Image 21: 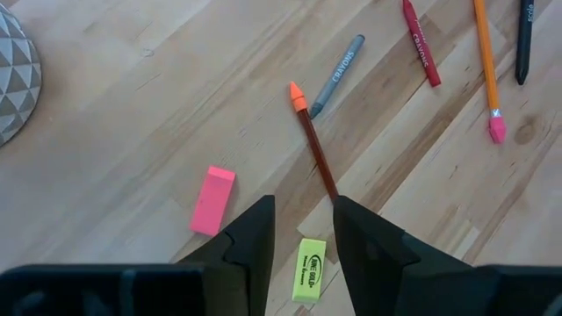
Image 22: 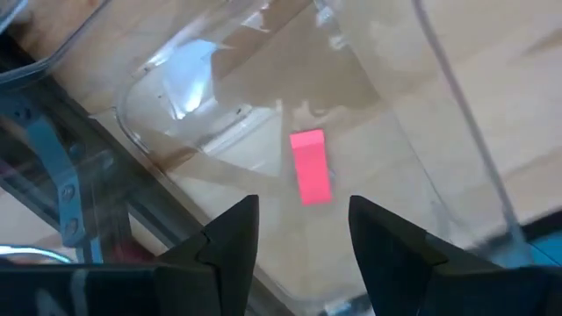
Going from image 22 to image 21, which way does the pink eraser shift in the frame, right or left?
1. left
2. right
1
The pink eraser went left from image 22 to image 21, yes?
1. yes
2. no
1
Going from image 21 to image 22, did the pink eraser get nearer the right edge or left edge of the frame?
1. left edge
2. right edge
2
